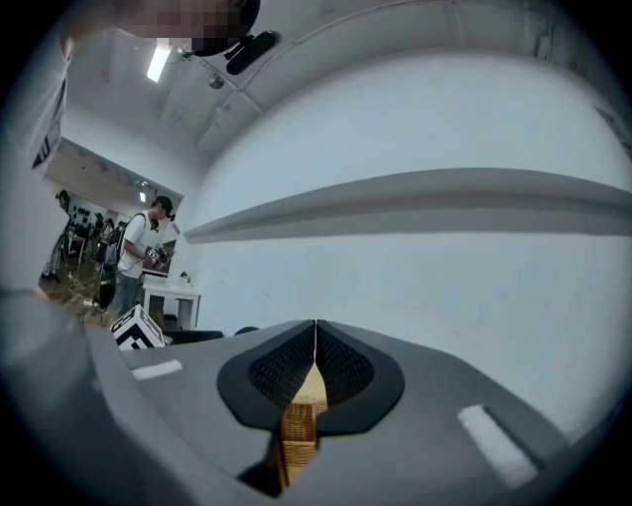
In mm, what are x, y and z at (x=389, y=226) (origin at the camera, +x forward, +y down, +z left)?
(565, -108, -298)

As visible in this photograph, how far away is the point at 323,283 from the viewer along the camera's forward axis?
2.159ft

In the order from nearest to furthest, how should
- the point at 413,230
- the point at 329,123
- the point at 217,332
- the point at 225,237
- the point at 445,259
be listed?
the point at 445,259 < the point at 413,230 < the point at 329,123 < the point at 217,332 < the point at 225,237

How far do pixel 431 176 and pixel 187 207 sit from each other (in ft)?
10.180

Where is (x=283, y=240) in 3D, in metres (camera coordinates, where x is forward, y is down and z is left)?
(0.863, -0.075, 0.192)

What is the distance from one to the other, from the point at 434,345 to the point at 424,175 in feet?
1.863

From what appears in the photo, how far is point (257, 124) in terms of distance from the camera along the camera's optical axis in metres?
1.431

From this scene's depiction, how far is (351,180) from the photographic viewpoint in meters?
0.511

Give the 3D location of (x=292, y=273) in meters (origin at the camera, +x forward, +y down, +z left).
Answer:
(0.765, 0.108, 0.123)

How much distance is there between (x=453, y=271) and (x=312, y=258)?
0.584 metres

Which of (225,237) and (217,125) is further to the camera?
(217,125)

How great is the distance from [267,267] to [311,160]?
643 millimetres

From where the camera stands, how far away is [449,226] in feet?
1.439

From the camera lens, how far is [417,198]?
0.520 metres

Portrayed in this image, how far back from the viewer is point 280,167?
2.625 feet

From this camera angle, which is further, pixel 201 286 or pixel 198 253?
pixel 198 253

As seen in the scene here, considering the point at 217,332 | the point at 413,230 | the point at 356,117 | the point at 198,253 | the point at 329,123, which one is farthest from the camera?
the point at 198,253

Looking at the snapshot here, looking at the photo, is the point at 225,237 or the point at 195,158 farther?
the point at 195,158

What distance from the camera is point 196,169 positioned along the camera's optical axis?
210.9 centimetres

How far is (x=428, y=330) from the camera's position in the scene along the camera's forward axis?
0.403m

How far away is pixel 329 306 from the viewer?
2.022 feet

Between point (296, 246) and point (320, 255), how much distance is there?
0.171 m

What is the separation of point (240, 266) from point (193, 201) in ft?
7.073
